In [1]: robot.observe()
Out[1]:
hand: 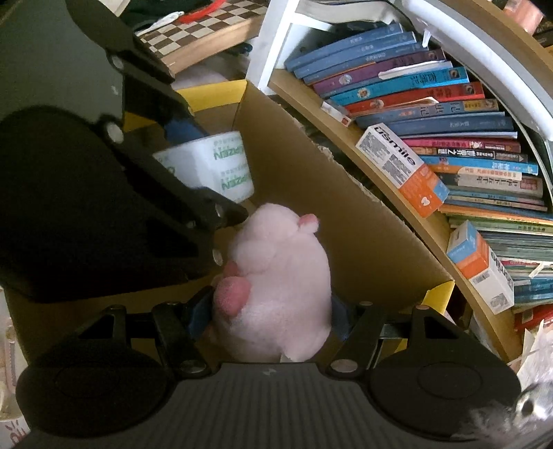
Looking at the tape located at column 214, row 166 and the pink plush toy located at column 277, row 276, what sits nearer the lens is the pink plush toy.
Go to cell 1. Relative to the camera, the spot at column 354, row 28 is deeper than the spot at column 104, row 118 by 23.2 centimeters.
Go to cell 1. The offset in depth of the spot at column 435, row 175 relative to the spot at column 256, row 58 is -5.1 centimeters.
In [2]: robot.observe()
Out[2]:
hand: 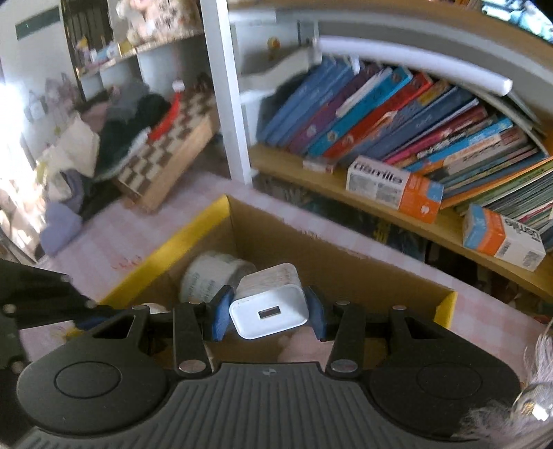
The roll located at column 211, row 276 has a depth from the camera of 23.3 centimeters.
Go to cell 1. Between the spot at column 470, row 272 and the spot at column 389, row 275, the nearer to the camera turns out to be the spot at column 389, row 275.
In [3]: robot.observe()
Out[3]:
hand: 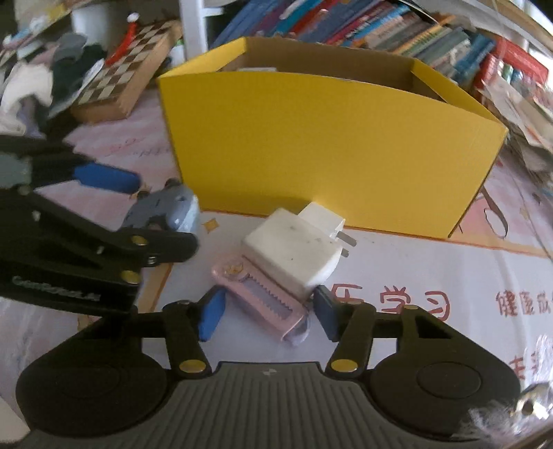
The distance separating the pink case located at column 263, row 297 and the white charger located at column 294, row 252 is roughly 3.2 centimeters.
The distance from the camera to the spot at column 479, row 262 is 17.4 centimeters.
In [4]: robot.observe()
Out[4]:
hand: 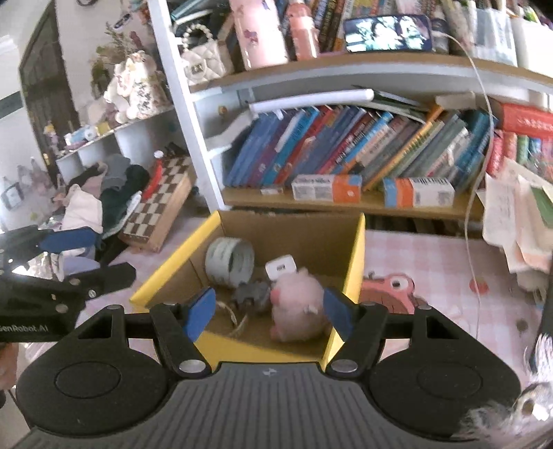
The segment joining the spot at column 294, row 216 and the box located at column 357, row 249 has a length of 11.1 centimeters.
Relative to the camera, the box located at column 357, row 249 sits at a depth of 28.5 centimeters.
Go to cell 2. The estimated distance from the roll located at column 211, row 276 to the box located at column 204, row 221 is 5.5 centimeters.
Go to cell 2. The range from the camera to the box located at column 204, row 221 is 24.9 centimeters.
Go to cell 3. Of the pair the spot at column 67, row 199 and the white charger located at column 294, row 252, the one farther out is the spot at column 67, row 199.
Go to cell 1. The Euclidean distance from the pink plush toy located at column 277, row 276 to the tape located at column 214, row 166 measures 7.4 centimeters.
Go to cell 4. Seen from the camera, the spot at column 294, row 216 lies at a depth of 36.4 centimeters.
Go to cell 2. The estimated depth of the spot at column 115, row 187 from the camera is 48.9 centimeters.
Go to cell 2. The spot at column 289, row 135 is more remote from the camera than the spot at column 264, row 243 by 18.6 centimeters.
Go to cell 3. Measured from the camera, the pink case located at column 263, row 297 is 14.9 centimeters away.
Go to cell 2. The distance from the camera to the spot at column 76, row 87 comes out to 161.0 centimeters.
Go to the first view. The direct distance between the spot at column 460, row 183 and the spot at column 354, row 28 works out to 28.3 centimeters.
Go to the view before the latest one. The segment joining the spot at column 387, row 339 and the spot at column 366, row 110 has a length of 13.9 centimeters.
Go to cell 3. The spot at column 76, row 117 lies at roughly 37.2 centimeters from the camera.
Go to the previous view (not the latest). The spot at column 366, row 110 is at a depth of 12.7 centimeters.
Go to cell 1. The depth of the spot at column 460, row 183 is 29.2 centimeters.
